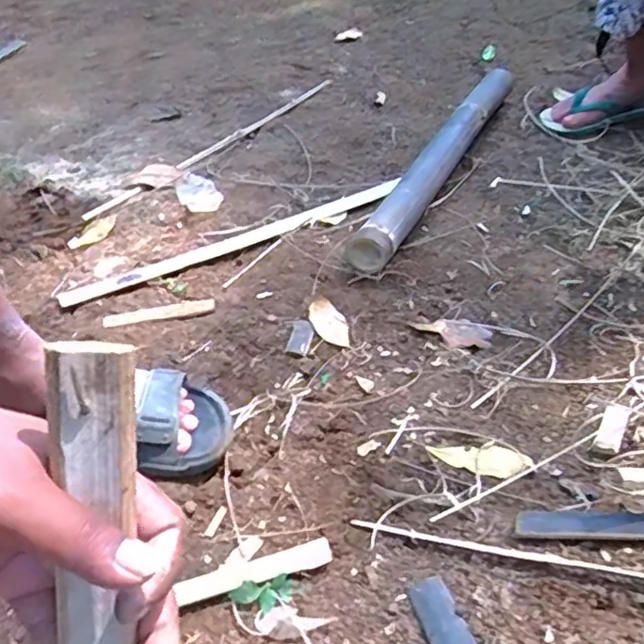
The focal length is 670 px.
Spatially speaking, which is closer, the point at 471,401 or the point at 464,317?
the point at 471,401

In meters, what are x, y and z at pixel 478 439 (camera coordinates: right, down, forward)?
(0.160, 0.120, 0.680)

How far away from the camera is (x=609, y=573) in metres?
0.518

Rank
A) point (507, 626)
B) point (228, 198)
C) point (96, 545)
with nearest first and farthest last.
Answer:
point (96, 545), point (507, 626), point (228, 198)

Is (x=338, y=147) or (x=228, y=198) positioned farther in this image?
(x=338, y=147)

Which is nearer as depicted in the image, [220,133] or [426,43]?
[220,133]

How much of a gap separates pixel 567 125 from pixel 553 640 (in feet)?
3.401

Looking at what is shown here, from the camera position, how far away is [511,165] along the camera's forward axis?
118.9 centimetres

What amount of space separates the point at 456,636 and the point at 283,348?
398mm

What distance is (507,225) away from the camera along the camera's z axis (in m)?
1.028

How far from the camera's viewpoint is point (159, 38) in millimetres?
1748

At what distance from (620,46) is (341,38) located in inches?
26.30

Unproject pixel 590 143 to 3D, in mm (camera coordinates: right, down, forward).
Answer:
(500, -332, 1236)

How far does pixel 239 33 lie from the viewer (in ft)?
5.742

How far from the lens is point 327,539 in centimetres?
59.0

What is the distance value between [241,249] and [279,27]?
41.43 inches

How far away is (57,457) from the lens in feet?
0.831

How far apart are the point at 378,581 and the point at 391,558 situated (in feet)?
0.082

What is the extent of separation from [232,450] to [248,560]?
13.3cm

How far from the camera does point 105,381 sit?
247 millimetres

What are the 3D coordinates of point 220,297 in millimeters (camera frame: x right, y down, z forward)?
(-135, -32, 886)

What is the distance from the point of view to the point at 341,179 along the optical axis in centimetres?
113.9

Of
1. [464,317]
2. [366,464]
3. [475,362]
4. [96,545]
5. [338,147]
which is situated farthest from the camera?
[338,147]
